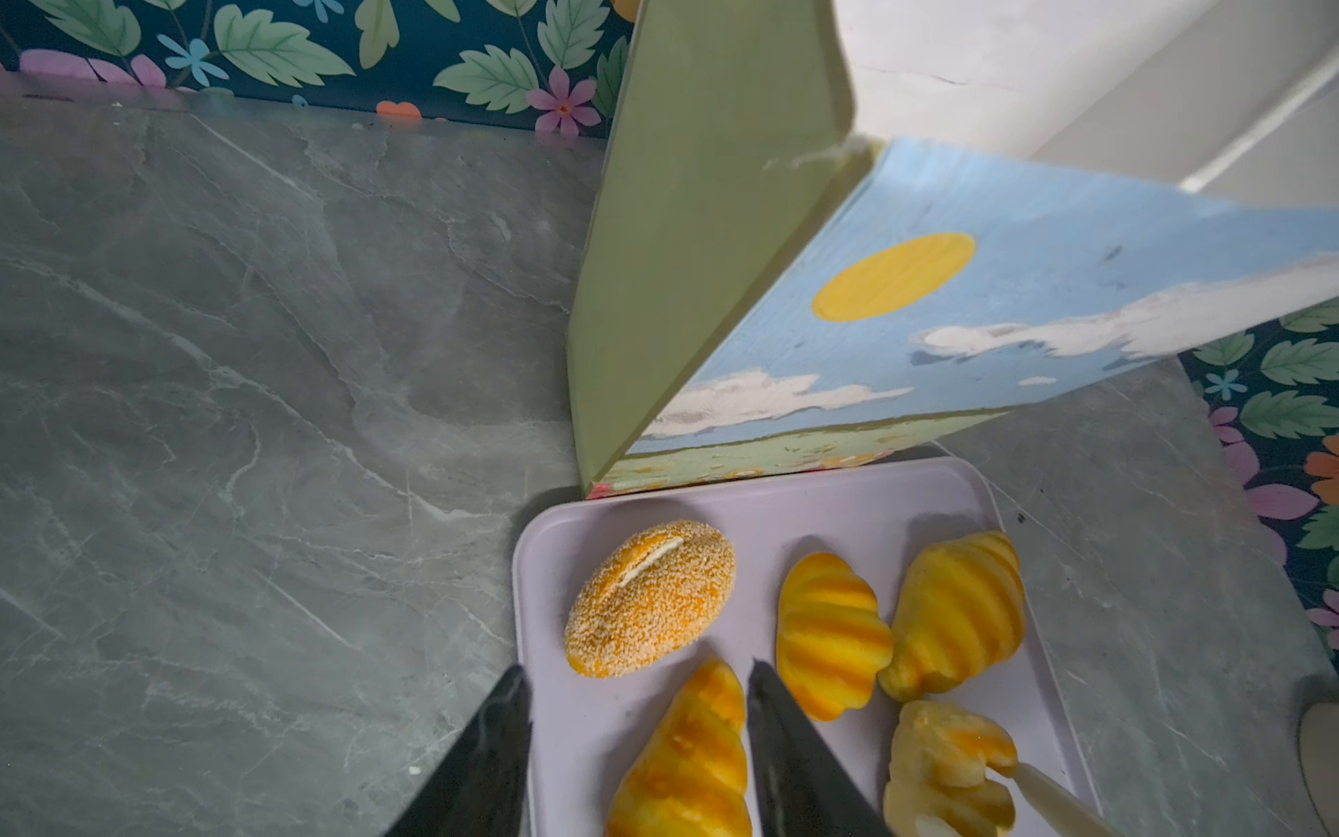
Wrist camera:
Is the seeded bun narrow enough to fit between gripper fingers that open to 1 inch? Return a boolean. False
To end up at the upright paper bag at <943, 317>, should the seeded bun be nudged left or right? Right.
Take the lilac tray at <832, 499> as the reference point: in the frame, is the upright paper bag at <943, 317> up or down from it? Up.
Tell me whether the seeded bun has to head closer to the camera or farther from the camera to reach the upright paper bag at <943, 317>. Closer.
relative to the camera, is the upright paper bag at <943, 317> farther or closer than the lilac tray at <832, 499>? Closer.
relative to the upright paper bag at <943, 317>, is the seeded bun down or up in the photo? Down.
